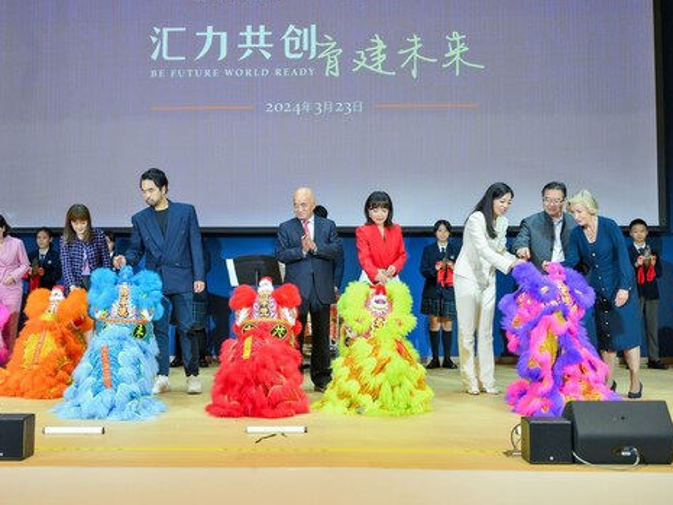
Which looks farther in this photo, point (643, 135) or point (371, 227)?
point (643, 135)

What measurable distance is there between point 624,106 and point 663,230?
1363mm

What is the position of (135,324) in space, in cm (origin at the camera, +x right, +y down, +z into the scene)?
(-134, 48, 483)

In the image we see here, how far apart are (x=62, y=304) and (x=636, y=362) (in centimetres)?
419

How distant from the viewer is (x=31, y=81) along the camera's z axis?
766 centimetres

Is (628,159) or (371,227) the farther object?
(628,159)

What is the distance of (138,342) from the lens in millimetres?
4711

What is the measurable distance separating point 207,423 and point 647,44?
6.14 meters

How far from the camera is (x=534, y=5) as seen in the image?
7596 millimetres

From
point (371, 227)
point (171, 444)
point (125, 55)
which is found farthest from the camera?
point (125, 55)

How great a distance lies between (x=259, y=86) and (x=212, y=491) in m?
5.43

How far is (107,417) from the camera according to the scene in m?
4.32

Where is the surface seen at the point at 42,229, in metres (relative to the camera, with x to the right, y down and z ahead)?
(-3.04, -0.24, 7.45)

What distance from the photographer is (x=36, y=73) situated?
7.65 m

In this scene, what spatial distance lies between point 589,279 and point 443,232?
2265mm

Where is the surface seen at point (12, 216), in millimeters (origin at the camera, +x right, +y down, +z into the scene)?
(-3472, -387, 7688)

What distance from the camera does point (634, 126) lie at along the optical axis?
7.71m

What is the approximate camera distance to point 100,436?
3790mm

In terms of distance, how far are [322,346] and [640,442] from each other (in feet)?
9.23

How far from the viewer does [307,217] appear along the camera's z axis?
17.8 feet

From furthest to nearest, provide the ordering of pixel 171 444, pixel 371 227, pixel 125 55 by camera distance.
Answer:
1. pixel 125 55
2. pixel 371 227
3. pixel 171 444

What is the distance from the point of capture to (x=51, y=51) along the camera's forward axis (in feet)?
25.0

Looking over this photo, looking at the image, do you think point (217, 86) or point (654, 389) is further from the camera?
point (217, 86)
